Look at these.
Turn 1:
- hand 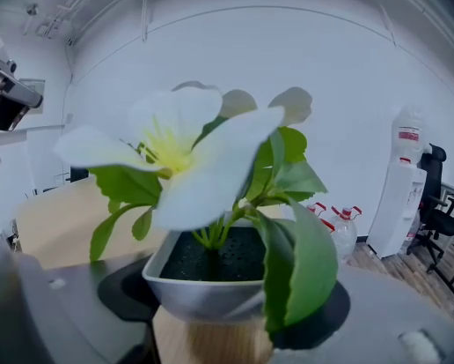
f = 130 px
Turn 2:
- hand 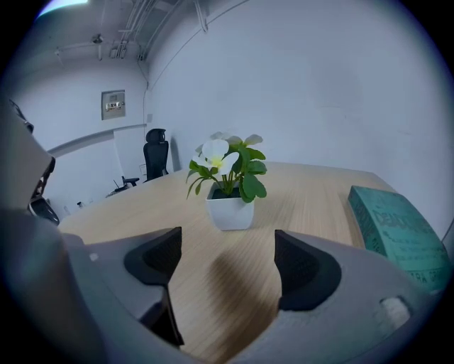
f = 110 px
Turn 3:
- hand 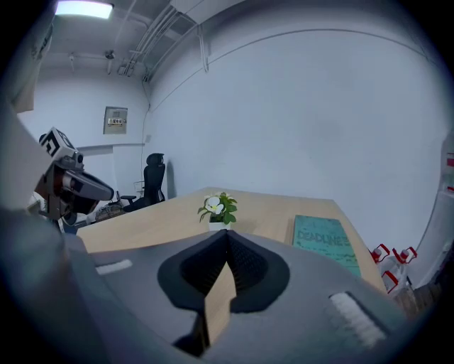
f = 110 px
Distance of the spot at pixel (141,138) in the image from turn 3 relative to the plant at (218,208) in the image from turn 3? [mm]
2412
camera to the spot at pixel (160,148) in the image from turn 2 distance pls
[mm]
1178
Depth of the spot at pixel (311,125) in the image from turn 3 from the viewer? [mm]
521
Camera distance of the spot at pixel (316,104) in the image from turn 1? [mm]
784
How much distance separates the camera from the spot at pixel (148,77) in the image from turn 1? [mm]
885
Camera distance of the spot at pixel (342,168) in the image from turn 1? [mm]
863
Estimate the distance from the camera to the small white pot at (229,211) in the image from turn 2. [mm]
147
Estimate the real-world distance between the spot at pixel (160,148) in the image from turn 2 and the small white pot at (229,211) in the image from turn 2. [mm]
1378
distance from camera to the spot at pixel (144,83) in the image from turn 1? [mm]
901
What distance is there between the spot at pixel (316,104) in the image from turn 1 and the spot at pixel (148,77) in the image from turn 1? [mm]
1365
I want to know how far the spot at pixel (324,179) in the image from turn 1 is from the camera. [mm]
909
